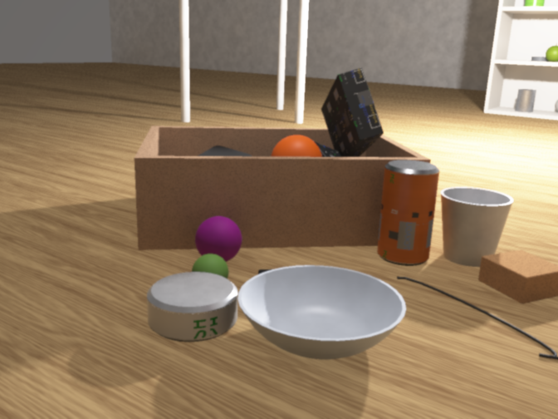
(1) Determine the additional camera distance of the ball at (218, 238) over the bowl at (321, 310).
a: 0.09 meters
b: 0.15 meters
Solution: a
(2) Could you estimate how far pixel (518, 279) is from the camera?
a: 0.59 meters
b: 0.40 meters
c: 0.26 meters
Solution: a
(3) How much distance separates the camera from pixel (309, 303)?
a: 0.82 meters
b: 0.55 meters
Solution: b
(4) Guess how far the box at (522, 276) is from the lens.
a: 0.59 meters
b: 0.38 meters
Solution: a
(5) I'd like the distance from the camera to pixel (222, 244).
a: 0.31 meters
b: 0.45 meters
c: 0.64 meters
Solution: c
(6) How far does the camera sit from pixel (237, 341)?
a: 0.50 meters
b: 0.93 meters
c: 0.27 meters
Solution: a
